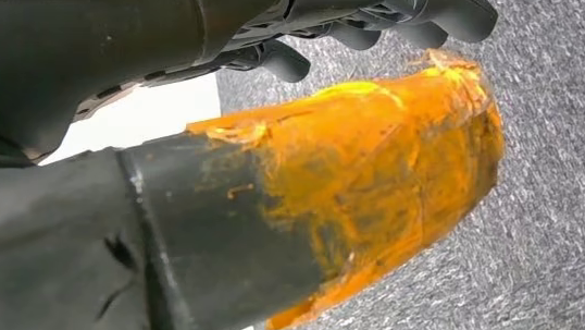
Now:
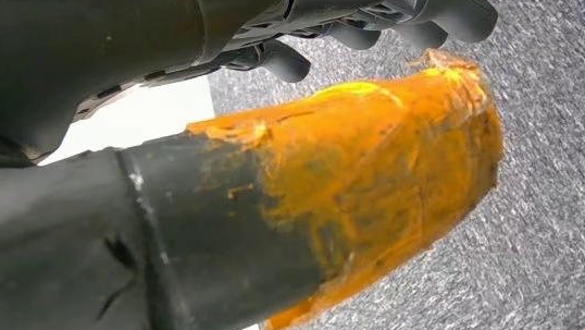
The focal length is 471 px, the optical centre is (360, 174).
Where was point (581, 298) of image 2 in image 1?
[570, 290]
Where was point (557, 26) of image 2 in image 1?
[579, 12]
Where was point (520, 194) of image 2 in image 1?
[521, 180]
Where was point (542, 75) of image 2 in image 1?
[557, 62]
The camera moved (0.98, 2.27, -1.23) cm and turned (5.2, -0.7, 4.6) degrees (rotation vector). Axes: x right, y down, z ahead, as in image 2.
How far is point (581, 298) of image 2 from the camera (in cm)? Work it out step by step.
Same point in image 1: (570, 290)
Lens distortion: small
With the camera's turn undone = (570, 290) rotated by (-5.2, 0.7, -4.6) degrees = (593, 319)
Parallax in y = 319 − 298 = 21 px
Pixels from centre = 319 − 174 = 145 px
Depth = (focal length × move down − pixels from centre × move ahead) ÷ parallax = (471 × 2.27 − 145 × (-1.23)) ÷ 21 = (1069.17 − (-178.35)) ÷ 21 = 1247.52 ÷ 21 = 59.4 cm
